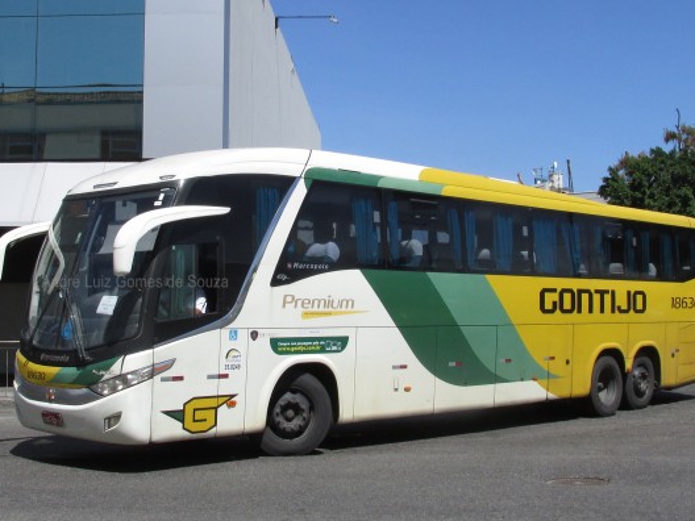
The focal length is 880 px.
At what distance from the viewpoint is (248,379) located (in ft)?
32.0

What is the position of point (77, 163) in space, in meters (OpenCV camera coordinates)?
(-6.34, -2.27, 20.67)

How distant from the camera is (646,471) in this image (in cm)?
950

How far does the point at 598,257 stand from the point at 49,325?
353 inches

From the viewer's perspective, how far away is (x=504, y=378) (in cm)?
1289

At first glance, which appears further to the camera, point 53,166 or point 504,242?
point 53,166

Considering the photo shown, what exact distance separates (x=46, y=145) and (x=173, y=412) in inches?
539

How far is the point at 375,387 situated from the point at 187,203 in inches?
136

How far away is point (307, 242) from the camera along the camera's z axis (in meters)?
10.4

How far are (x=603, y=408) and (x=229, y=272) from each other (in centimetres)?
795

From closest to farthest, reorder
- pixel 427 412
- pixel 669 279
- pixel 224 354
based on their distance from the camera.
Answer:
pixel 224 354 < pixel 427 412 < pixel 669 279

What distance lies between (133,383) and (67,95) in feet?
46.1

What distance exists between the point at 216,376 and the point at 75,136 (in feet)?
43.3

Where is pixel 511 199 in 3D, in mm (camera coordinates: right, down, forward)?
(2451, -915, 13201)

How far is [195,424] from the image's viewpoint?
933cm

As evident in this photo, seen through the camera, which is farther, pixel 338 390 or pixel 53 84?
pixel 53 84

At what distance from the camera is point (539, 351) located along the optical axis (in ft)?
44.2

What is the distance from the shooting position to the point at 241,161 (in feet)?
32.8

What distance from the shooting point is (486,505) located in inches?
307

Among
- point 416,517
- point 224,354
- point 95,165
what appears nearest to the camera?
point 416,517

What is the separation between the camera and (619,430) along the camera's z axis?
1310 cm

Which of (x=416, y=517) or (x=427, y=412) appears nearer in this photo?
(x=416, y=517)

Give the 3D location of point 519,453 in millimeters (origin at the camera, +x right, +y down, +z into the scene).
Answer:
(2124, 2385, 10874)
